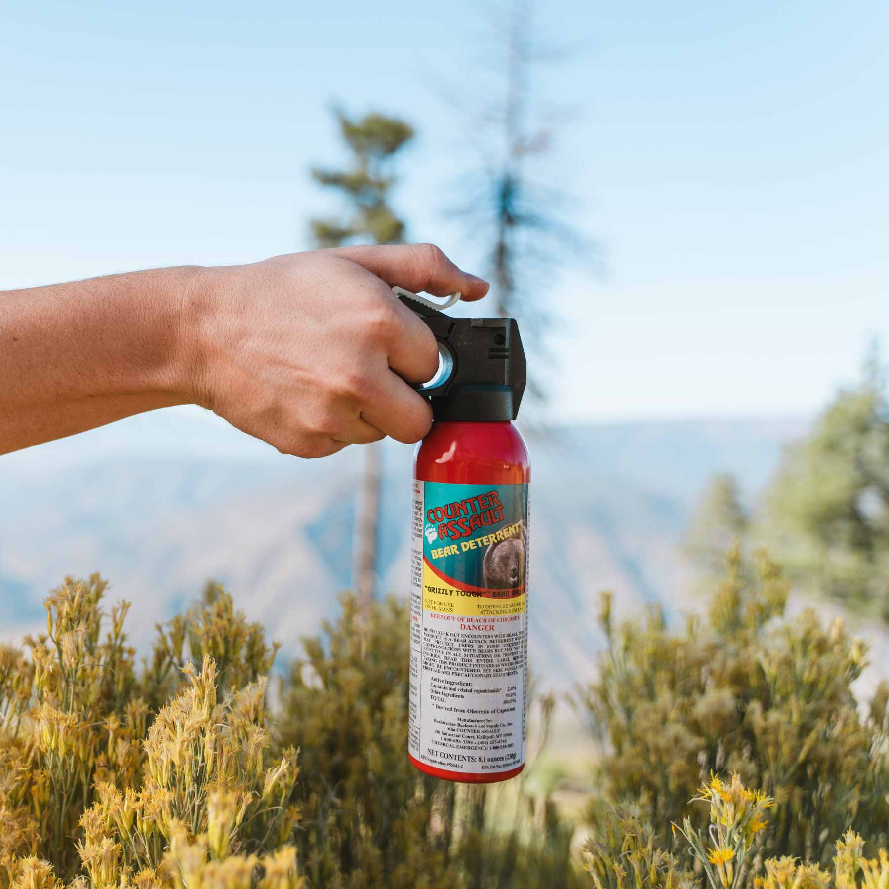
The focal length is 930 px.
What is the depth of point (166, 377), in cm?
43.5
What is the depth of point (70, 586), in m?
0.44
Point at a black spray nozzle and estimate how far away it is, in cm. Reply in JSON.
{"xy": [474, 366], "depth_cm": 42.9}
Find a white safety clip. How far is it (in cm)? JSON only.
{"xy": [426, 302], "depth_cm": 43.8}
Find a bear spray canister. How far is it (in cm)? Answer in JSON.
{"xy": [470, 557], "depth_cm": 41.6}
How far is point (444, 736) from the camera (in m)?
0.42
